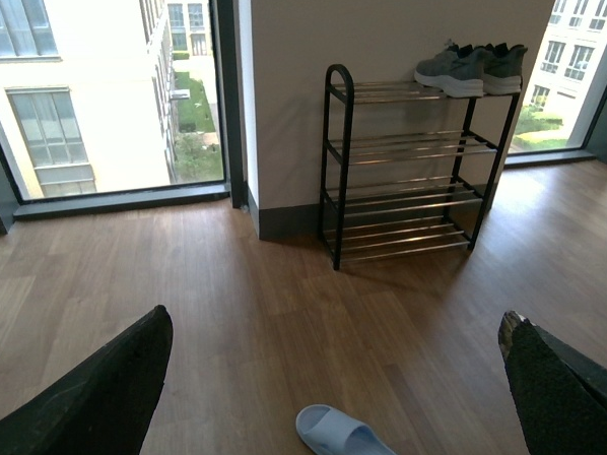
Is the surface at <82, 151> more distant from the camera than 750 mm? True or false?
True
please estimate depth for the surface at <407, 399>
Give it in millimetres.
Around 803 mm
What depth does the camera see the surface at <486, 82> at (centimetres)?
Around 99.3 cm
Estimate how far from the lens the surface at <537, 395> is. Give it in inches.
Around 3.3 in
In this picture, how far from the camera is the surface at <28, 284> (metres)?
Around 1.103 m
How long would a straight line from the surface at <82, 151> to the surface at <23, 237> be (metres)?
Around 0.371 m
